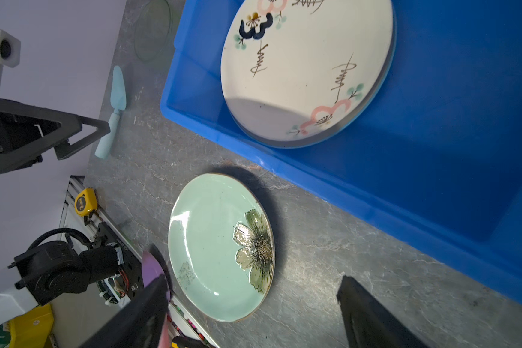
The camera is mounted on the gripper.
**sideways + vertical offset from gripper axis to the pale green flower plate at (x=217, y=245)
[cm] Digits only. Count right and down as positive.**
[-5.2, 14.6]

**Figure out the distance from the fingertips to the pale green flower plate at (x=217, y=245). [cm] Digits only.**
23.0

